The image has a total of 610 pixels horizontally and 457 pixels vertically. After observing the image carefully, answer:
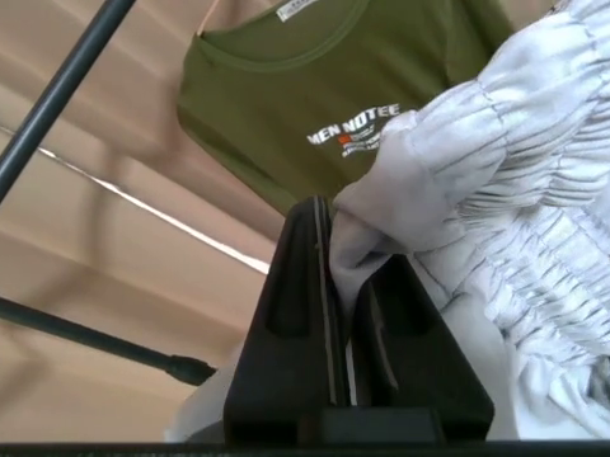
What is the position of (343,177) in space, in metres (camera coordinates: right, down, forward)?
(0.061, -0.085, 0.683)

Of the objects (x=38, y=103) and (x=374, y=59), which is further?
(x=374, y=59)

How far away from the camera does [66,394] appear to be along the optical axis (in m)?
0.642

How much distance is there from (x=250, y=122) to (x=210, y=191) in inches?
6.02

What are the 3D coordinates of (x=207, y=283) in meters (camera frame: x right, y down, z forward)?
(-0.173, 0.096, 0.734)

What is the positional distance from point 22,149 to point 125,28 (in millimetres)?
268

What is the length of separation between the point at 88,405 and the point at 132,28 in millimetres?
581

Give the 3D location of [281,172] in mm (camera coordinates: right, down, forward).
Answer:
(-40, -92, 672)

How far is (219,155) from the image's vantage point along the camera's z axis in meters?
0.646

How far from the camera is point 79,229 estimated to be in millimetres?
592

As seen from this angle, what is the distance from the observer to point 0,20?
504mm

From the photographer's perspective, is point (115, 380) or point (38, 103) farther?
point (115, 380)

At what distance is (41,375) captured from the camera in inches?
24.35

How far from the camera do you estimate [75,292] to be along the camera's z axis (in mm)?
612

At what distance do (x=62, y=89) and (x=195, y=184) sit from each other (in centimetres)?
29.2

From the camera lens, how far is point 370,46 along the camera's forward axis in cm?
49.1

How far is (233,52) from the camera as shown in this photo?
51.6 centimetres

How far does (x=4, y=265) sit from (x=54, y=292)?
0.072 metres

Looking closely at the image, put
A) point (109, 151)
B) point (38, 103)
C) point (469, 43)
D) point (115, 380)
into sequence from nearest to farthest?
point (38, 103) → point (469, 43) → point (109, 151) → point (115, 380)

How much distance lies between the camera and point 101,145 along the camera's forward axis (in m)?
0.539

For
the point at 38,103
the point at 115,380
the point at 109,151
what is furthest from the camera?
the point at 115,380

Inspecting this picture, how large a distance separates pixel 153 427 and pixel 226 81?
609 mm

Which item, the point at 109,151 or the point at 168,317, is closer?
the point at 109,151
